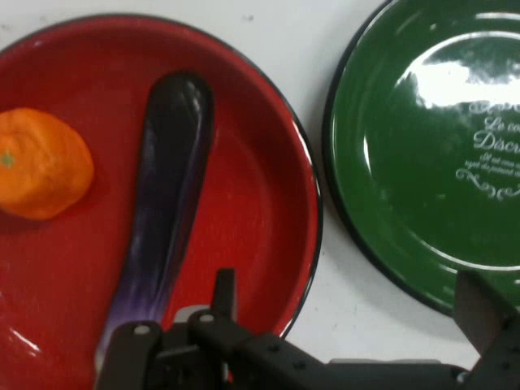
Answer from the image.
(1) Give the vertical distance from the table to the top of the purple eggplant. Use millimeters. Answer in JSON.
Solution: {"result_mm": 45}
